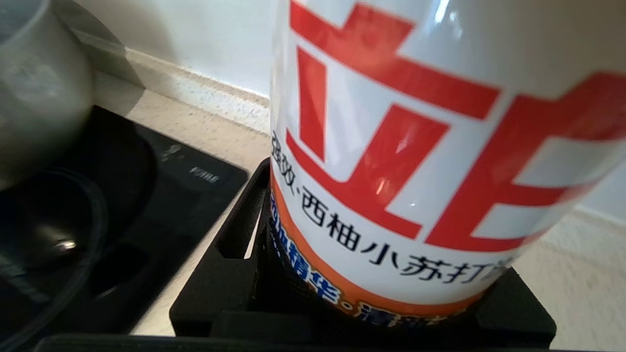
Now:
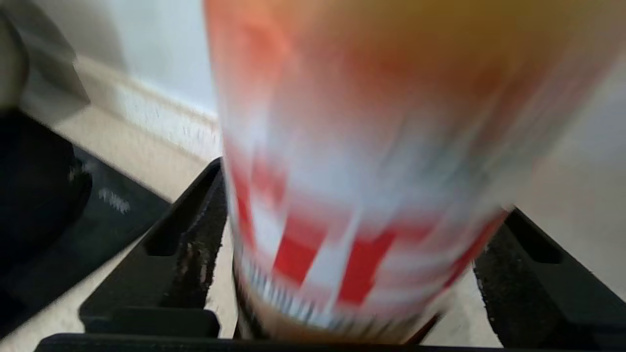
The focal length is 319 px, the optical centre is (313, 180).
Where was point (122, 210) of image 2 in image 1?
[212, 180]
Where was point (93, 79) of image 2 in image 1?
[146, 69]
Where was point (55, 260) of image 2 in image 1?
[183, 223]
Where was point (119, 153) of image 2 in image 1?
[188, 133]
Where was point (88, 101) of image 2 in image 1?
[143, 87]
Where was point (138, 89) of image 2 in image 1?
[192, 76]
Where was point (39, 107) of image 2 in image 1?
[106, 99]
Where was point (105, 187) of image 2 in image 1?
[192, 164]
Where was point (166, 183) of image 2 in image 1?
[235, 154]
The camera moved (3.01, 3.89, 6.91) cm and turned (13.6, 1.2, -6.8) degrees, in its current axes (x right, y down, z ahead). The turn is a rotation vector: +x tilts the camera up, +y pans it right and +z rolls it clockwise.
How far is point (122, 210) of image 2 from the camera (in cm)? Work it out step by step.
In image 1: (212, 180)
Lens distortion: small
Corrected for the turn = (212, 180) rotated by (-13.6, -1.2, 6.8) degrees = (198, 244)
Disparity in x = 198 - 122 = 76 px
Pixels from centre = 198 - 313 = -115 px
Depth = (focal length * move right - pixels from centre * move ahead) / disparity = (319 * 3.01 - (-115) * 6.91) / 76 = (960.19 - (-794.65)) / 76 = 1754.84 / 76 = 23.1 cm
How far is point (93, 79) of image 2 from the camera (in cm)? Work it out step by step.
In image 1: (146, 69)
Lens distortion: small
Corrected for the turn = (146, 69) rotated by (-13.6, -1.2, 6.8) degrees = (157, 130)
Disparity in x = 157 - 93 = 64 px
Pixels from centre = 157 - 313 = -156 px
Depth = (focal length * move right - pixels from centre * move ahead) / disparity = (319 * 3.01 - (-156) * 6.91) / 64 = (960.19 - (-1077.96)) / 64 = 2038.15 / 64 = 31.8 cm
